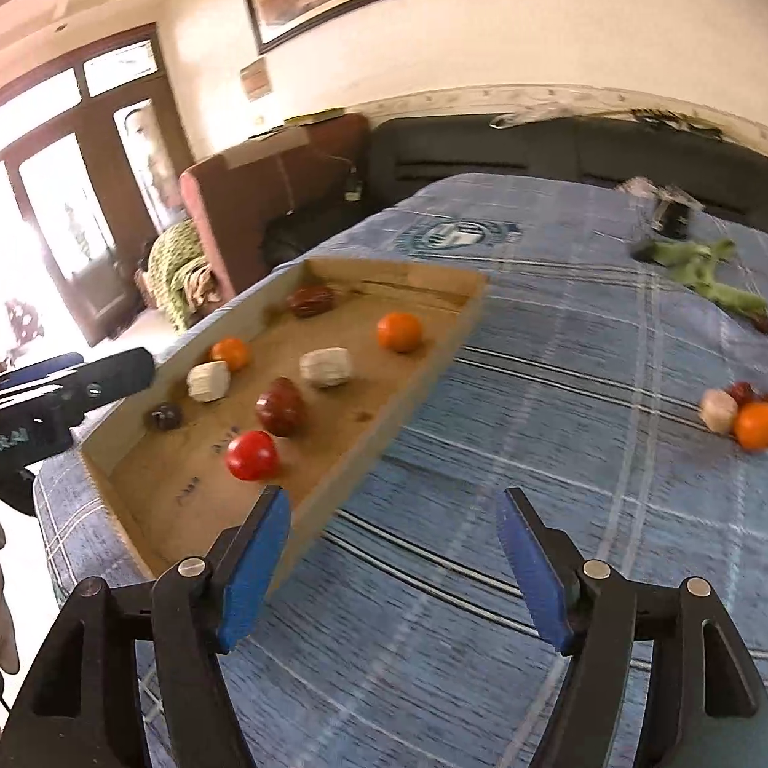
Input: How far into the scene is the orange near (398, 331), counting from the camera? Don't use digits.
Output: two hundred seventy-five millimetres
Input: How far into the scene is the blue checked cloth, counting from the camera? Don't use digits.
Output: one hundred forty-one millimetres
Input: Could you tell me whether the orange near (398, 331) would fit into a gap 60 millimetres wide?
Output: yes
